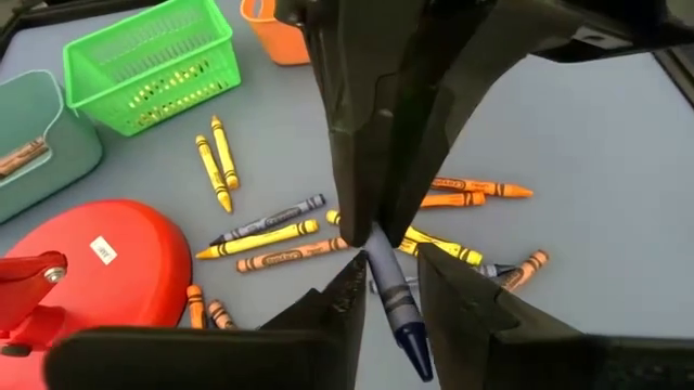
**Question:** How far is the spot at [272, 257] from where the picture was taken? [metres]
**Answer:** 0.244

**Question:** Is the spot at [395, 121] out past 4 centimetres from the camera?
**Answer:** yes

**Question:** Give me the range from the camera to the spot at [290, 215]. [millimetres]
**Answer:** 262

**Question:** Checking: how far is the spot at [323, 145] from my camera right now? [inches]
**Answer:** 11.7

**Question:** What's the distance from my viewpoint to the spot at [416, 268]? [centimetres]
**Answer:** 23.1

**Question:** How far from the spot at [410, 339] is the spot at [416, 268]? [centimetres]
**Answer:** 15.0

